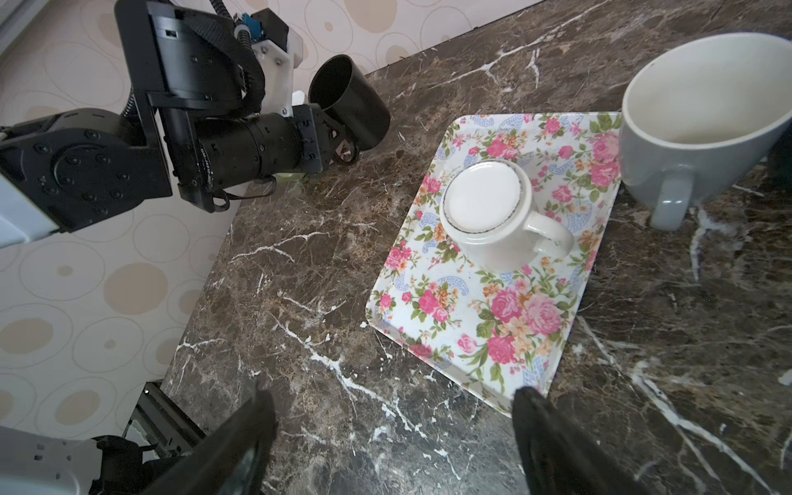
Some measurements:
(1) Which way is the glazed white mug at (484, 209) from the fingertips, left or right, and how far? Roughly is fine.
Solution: Right by 78mm
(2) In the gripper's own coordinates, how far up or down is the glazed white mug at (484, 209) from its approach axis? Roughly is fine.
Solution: Up by 6mm
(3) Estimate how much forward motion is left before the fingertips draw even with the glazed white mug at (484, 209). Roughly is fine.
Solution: 164mm
